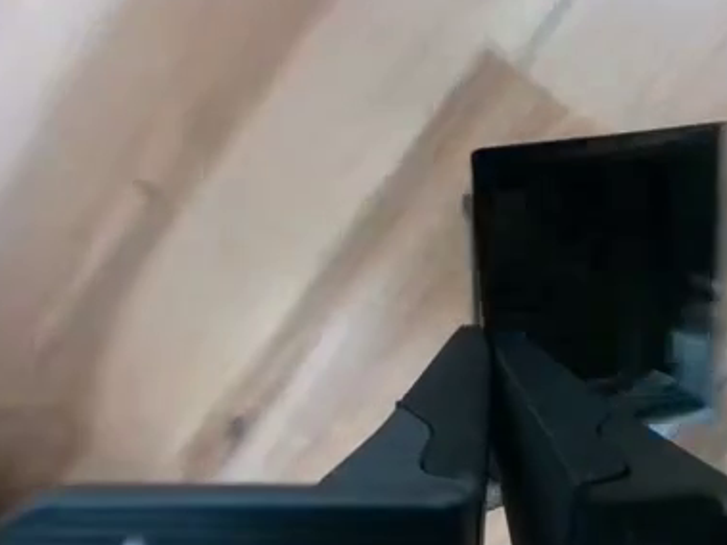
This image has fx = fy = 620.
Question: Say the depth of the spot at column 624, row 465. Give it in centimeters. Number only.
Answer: 6.0

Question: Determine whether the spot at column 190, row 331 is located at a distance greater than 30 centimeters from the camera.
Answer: no

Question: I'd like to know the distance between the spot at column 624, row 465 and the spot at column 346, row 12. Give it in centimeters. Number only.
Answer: 10.5

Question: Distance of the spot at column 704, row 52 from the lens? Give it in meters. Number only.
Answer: 0.119

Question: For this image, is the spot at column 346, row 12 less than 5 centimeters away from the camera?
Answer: no

